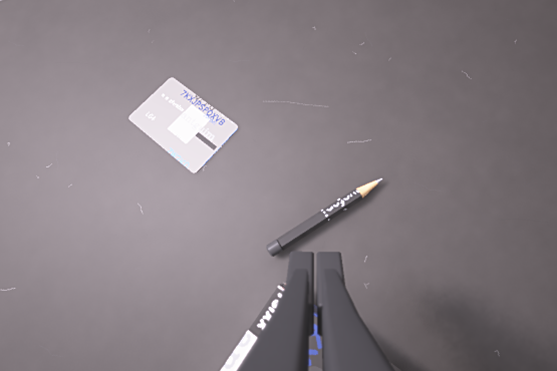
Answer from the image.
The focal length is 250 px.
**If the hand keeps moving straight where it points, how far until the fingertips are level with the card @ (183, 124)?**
About 13.3 cm.

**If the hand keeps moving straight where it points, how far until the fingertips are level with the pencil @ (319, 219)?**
About 6.9 cm.

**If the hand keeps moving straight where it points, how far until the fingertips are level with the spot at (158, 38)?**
About 19.9 cm.

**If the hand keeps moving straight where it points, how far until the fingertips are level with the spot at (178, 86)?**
About 16.0 cm.

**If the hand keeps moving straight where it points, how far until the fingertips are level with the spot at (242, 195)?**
About 9.1 cm.

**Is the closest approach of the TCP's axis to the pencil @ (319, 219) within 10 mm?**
No.

